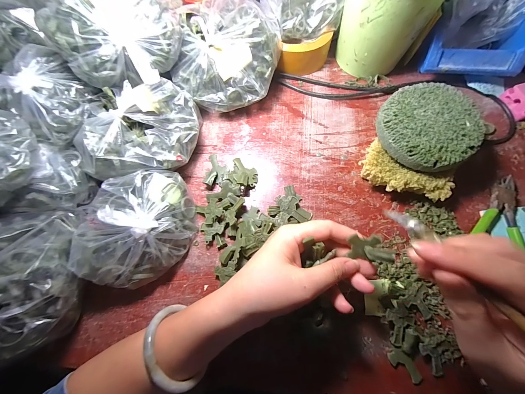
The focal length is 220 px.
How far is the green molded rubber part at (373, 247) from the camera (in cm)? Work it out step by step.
Edges: (347, 254), (394, 256)
Actual size ≈ 4.3 cm
Size in pixels = √((394 - 347)² + (256 - 254)²) = 47 px
Distance from the camera = focal length · actual size / size in pixels = 220 · 4.3 / 47 = 20.1 cm
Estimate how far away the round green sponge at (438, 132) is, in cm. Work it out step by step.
Edges: (375, 128), (486, 128)
Actual size ≈ 12.5 cm
Size in pixels = 486 - 375 = 111 px
Distance from the camera = focal length · actual size / size in pixels = 220 · 12.5 / 111 = 24.8 cm
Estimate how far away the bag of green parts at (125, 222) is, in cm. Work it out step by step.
Edges: (75, 231), (197, 230)
Actual size ≈ 13.8 cm
Size in pixels = √((197 - 75)² + (231 - 230)²) = 122 px
Distance from the camera = focal length · actual size / size in pixels = 220 · 13.8 / 122 = 24.9 cm
